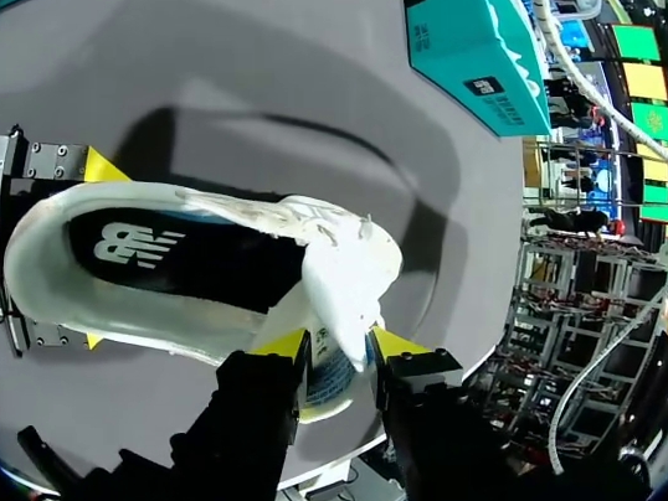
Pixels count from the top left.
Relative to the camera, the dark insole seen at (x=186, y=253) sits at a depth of 148 millimeters.
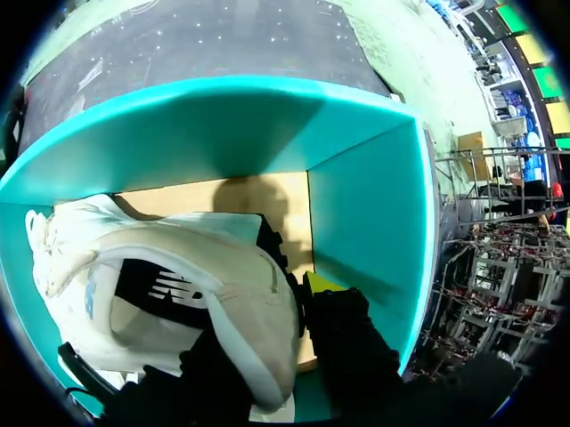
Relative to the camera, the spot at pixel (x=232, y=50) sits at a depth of 885 millimeters.
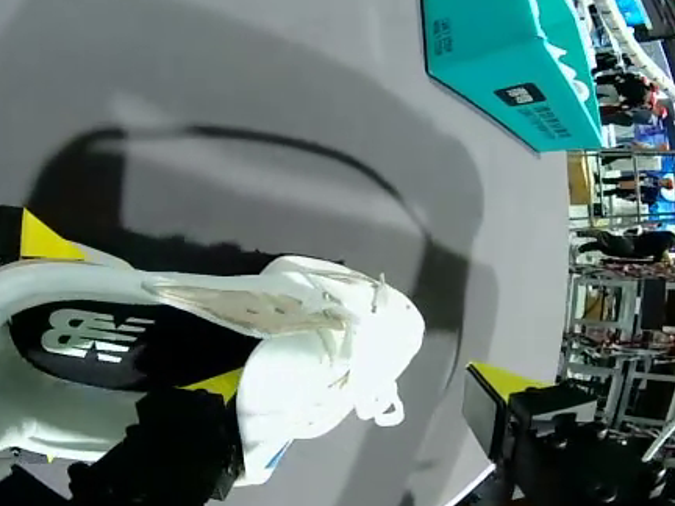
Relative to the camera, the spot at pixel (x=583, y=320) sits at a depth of 1772 millimeters.
